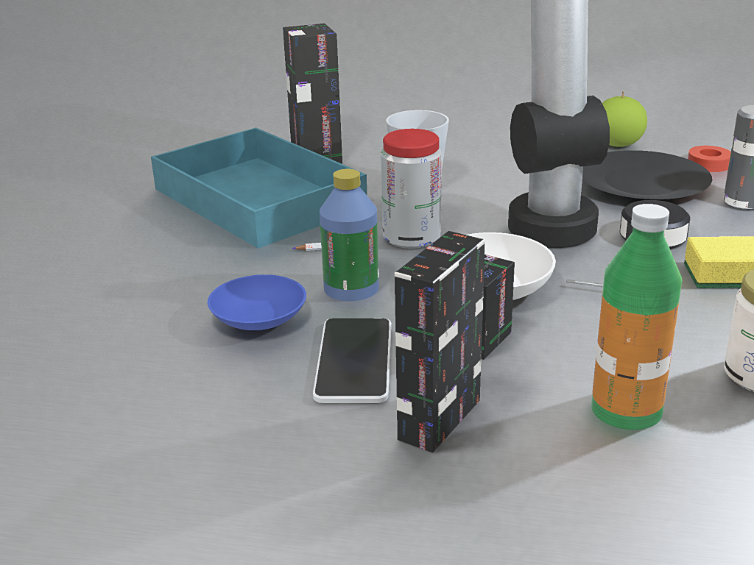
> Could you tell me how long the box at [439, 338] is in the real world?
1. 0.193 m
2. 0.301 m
1
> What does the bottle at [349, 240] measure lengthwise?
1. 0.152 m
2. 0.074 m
1
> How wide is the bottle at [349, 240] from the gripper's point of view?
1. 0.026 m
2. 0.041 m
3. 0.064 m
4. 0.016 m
3
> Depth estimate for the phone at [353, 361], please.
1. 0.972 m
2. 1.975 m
1
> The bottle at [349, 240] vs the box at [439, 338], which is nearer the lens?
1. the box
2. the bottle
1
